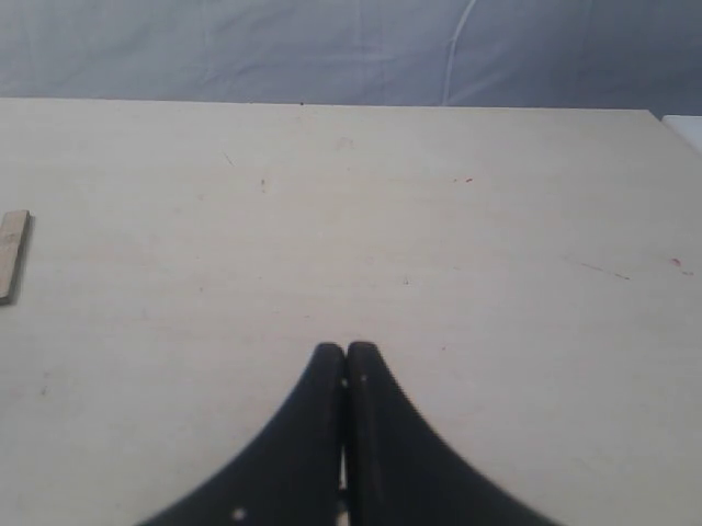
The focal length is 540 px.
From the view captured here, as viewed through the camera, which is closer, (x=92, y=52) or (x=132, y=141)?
(x=132, y=141)

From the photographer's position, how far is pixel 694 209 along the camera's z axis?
0.51 m

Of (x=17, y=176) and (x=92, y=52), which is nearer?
(x=17, y=176)

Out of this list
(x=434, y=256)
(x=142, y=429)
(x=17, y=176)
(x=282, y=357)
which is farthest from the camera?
(x=17, y=176)

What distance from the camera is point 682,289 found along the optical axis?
41.5 centimetres

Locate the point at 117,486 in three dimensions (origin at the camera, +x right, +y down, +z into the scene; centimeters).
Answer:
(-11.9, 12.5, 28.0)

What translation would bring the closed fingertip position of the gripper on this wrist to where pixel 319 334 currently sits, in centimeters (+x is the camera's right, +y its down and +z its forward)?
(-2.0, 3.1, 24.6)

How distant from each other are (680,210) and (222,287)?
0.42 m

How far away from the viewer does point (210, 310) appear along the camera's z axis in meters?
0.38

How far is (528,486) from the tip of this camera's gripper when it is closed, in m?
0.21

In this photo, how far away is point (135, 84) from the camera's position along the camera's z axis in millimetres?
796

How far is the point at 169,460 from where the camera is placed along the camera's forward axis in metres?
0.29

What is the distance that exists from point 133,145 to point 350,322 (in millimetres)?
350

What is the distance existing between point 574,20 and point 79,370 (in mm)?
699

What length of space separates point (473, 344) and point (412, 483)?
308 millimetres

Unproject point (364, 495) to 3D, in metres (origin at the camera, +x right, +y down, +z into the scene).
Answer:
(0.002, 0.031, 0.066)

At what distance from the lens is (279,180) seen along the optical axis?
1.741 ft

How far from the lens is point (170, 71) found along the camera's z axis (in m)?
0.79

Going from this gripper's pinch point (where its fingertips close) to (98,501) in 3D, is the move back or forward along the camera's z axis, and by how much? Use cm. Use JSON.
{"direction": "forward", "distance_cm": 15.2}

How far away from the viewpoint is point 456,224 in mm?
478

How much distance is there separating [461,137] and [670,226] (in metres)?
0.23

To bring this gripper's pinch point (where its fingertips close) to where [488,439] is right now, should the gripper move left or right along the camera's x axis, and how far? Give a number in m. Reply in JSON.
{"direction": "right", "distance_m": 0.079}

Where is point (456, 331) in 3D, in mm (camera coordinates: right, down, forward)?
(74, 62, 372)

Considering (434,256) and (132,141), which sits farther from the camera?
(132,141)

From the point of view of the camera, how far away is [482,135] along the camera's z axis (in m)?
0.62

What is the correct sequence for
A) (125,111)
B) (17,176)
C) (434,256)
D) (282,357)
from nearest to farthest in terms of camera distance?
1. (282,357)
2. (434,256)
3. (17,176)
4. (125,111)

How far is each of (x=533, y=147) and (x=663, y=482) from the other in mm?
393
